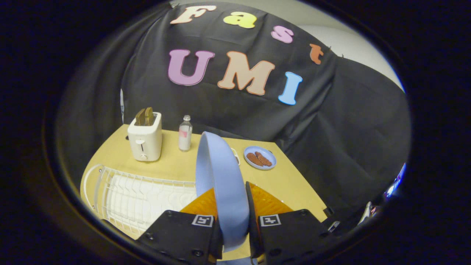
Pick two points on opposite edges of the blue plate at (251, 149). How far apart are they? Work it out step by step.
Actual span ≈ 21.3 cm
Edges: (243, 151), (275, 164)
Span in pixels = √((275 − 243)² + (164 − 151)²) = 35 px
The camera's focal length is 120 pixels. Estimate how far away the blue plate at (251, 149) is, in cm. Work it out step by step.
Depth = focal length × actual span ÷ span in pixels = 120 × 21.3 ÷ 35 = 73.0 cm
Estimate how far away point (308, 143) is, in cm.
112.2
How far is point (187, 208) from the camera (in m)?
0.078
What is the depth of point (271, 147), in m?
0.890
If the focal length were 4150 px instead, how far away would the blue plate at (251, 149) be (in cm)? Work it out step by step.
Depth = focal length × actual span ÷ span in pixels = 4150 × 21.3 ÷ 35 = 2525.6 cm
